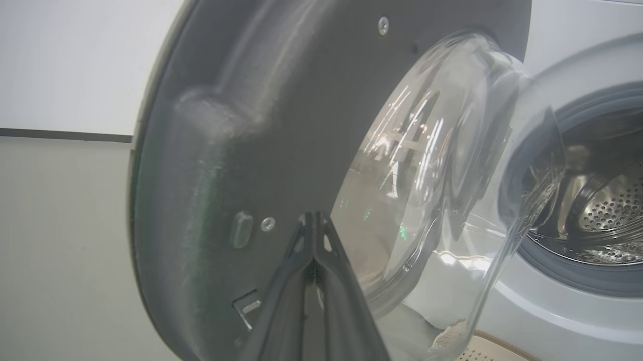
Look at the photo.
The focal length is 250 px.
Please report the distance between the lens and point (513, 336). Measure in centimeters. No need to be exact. Depth: 46 centimeters.
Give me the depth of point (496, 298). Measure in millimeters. Somewhere near 463 millimeters.
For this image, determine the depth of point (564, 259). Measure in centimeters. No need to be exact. Depth: 41 centimeters.
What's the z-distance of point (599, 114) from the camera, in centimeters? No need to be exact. That's 32 centimeters.
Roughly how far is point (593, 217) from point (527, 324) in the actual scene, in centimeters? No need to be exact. That's roughly 38 centimeters.
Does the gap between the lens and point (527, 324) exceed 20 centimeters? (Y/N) Y
